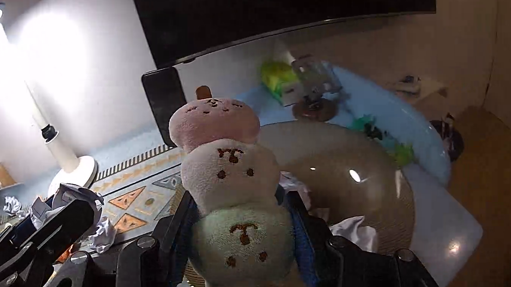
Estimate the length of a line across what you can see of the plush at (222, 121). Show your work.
Physical size ~ 5.3 cm
Edge pixels: (169, 129), (256, 116)
Size in the image = sqrt((256 - 169)**2 + (129 - 116)**2) = 88 px
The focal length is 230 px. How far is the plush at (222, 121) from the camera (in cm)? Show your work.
Depth = focal length * physical size / size in the image = 230 * 5.3 / 88 = 13.9 cm
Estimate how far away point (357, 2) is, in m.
0.44
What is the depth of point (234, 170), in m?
0.10
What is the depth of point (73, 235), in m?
0.10
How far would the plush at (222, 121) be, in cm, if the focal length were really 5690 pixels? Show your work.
Depth = focal length * physical size / size in the image = 5690 * 5.3 / 88 = 342.7 cm
